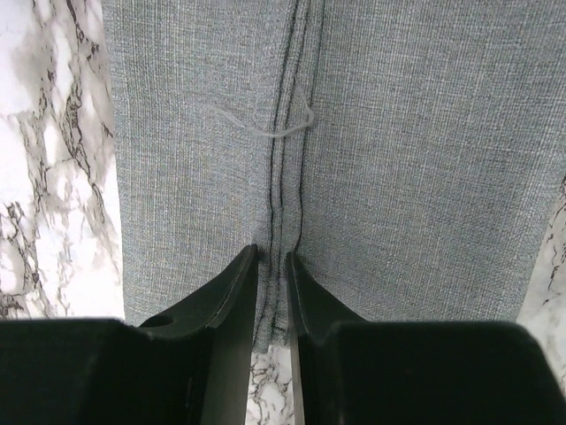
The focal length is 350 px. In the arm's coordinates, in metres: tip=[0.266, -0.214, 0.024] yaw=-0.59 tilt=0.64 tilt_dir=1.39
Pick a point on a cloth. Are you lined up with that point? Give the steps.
Cloth: at (411, 199)
Going straight down, the gripper lands at: (271, 259)
Offset right in the image ≈ 0.055 m
Offset up in the image ≈ 0.030 m
Image right, in the arm's axes = (cos(yaw), sin(yaw)) = (cos(-0.59), sin(-0.59)) = (0.831, -0.556)
Image up, in the arm's axes = (-sin(yaw), cos(yaw)) = (0.556, 0.831)
Move = offset right * image right + offset up * image up = 0.055 * (0.831, -0.556) + 0.030 * (0.556, 0.831) = (0.062, -0.006) m
Target = tip + move = (0.266, -0.214) + (0.062, -0.006) = (0.328, -0.220) m
Distance to move = sqrt(0.062^2 + (-0.006)^2) = 0.062 m
Lined up (within 0.02 m)? 0.062 >= 0.02, so no
